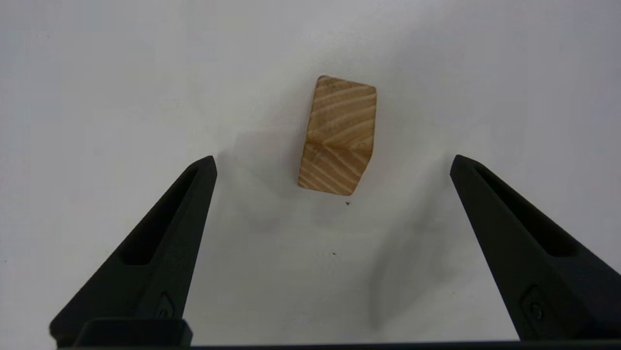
### How long is the triangular building block in actual size?
4.8 centimetres

### Please work out how wide the triangular building block is.
2.4 centimetres

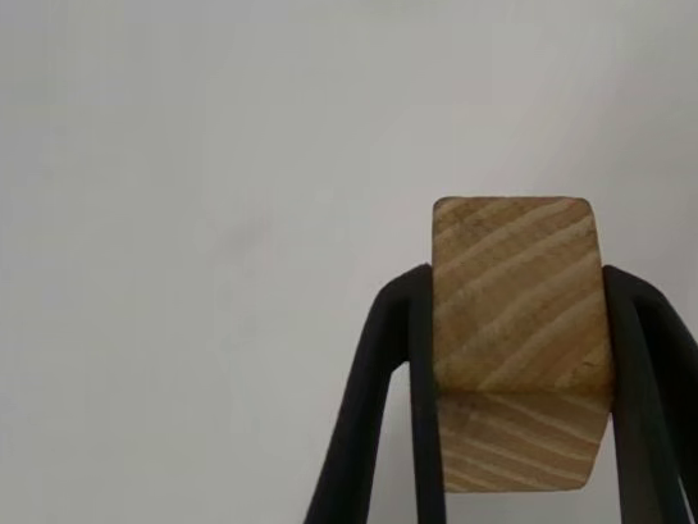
### How long is the triangular block in actual size?
4.7 centimetres

### Please work out how wide the triangular block is.
2.5 centimetres

